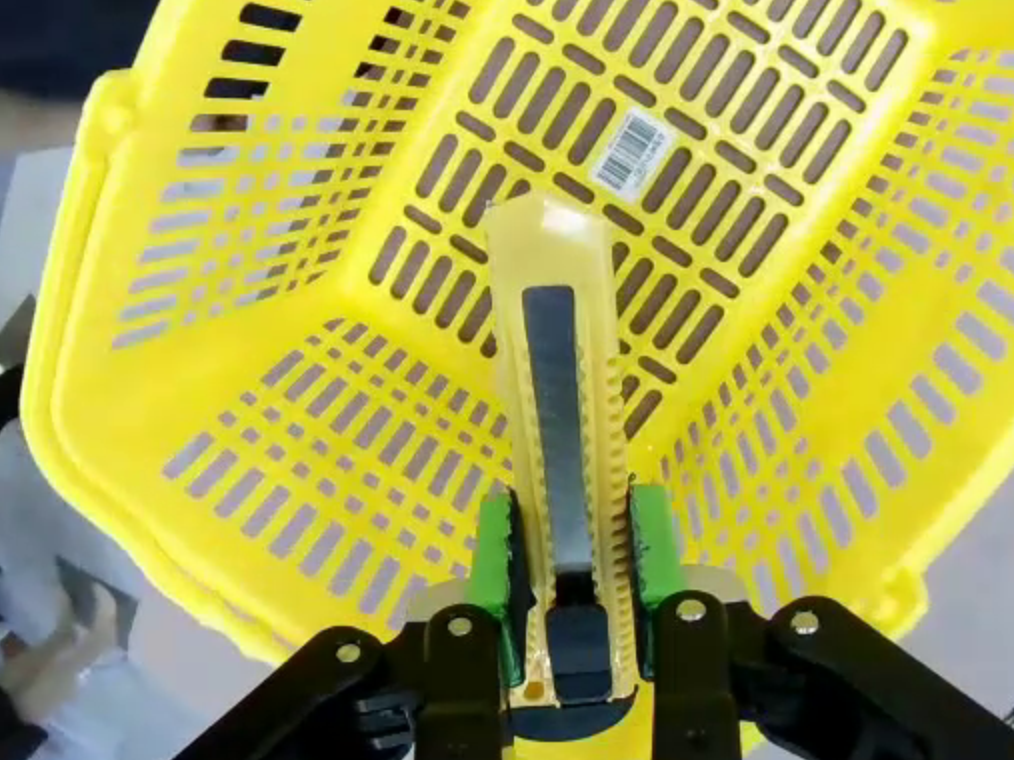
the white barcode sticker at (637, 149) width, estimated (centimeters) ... 2.5
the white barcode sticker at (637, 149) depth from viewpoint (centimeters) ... 32.1
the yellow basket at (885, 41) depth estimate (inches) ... 11.3
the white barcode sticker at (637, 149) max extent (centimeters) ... 3.8
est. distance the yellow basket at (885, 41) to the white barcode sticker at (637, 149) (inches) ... 5.1
